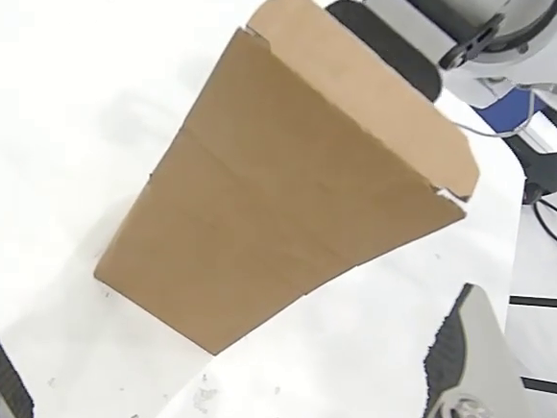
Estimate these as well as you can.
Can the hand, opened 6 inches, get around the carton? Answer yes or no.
Yes

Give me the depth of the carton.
5.9 inches

